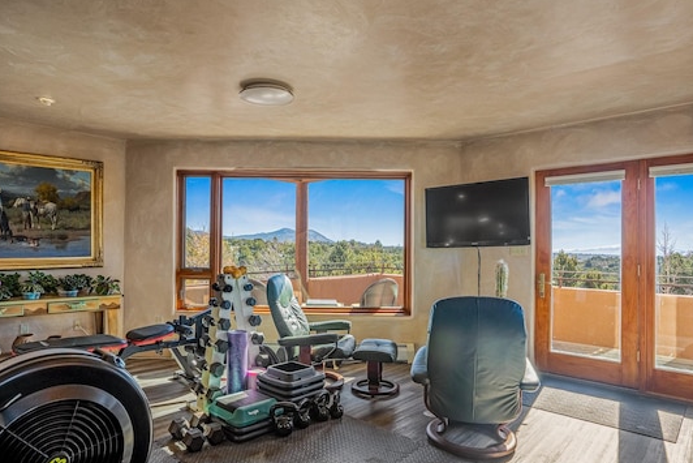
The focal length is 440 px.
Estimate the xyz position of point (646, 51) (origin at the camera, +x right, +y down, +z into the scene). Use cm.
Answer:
(179, -107, 280)

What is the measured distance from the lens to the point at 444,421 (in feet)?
9.90

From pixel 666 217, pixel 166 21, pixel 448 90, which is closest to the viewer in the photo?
pixel 166 21

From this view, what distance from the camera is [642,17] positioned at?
2.38 metres

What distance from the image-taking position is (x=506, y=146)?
4.85 metres

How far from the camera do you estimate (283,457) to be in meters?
2.64

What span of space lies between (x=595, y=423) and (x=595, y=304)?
4.50 ft

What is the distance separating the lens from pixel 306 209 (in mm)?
5196

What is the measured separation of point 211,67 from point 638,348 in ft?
14.0

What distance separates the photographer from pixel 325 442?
112 inches

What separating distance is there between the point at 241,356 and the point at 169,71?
6.80 feet

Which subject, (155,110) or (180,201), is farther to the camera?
(180,201)

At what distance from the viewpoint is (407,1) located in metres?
2.17

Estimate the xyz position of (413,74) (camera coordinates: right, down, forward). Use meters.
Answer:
(0.45, -1.06, 3.09)

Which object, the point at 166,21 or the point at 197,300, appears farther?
the point at 197,300

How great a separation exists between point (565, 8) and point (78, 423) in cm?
261

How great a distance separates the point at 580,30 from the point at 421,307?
323 centimetres

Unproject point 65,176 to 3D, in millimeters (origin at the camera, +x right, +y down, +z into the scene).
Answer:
(-2924, -568, 4473)

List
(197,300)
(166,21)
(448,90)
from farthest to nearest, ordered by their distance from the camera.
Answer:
(197,300)
(448,90)
(166,21)

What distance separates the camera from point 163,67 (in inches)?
114

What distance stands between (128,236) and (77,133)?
3.91ft

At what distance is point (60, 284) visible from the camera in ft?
13.9

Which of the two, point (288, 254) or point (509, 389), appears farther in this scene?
point (288, 254)
